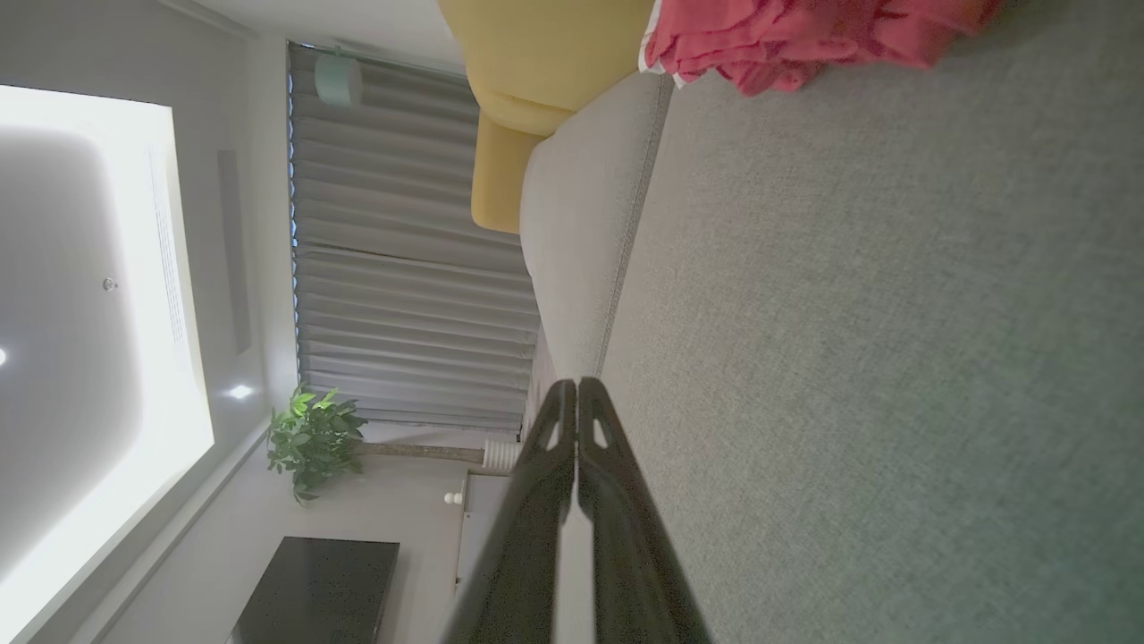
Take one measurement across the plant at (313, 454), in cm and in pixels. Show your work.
Real size ≈ 74.2 cm
Endpoints: (311, 499), (317, 401)
Size in pixels = √((317 - 311)² + (499 - 401)²) = 98 px
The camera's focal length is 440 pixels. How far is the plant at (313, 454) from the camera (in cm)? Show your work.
Distance = focal length · real size / size in pixels = 440 · 74.2 / 98 = 333.1 cm
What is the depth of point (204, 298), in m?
2.817
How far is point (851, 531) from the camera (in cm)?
13.6
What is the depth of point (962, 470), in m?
0.109
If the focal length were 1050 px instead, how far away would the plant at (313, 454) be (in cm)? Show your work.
Distance = focal length · real size / size in pixels = 1050 · 74.2 / 98 = 795.0 cm
